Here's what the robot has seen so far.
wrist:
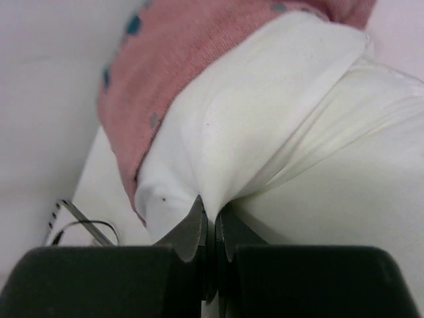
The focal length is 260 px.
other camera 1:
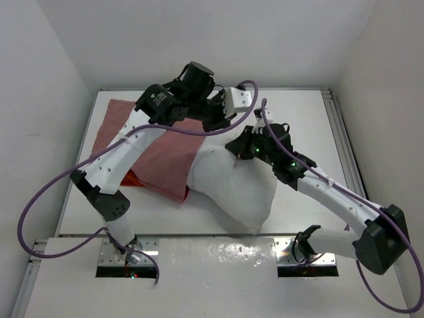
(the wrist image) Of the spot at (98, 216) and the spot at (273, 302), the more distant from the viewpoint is the spot at (98, 216).
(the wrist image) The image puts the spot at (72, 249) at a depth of 34mm.
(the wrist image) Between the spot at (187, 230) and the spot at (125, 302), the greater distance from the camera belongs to the spot at (187, 230).
